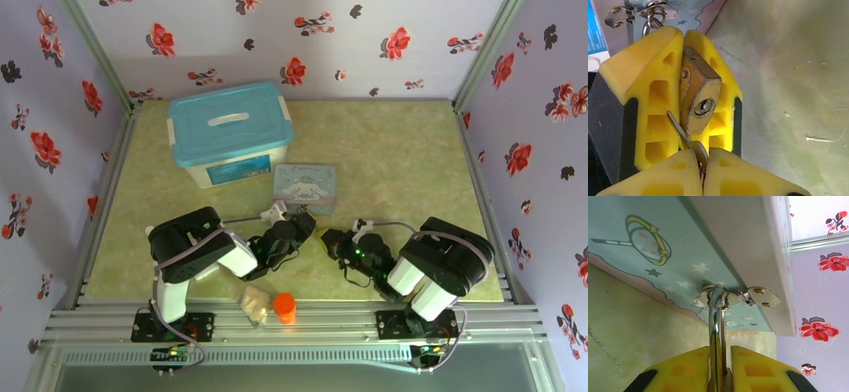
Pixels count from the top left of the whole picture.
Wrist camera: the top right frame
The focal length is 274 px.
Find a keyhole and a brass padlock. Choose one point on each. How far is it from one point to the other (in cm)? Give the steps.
Keyhole: at (703, 107), depth ≈ 11.0 cm
Brass padlock: at (701, 89), depth ≈ 10.3 cm
Gap across the image ≈ 0.8 cm
Depth gap = 11.0 - 10.3 = 0.7 cm
Distance = √(gap across the image² + depth gap²) = √(0.8² + 0.7²) = 1.1 cm
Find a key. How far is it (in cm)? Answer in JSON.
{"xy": [679, 128], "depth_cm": 10.9}
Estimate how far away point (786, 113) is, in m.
0.128
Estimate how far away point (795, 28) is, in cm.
10.9
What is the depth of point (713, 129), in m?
0.126
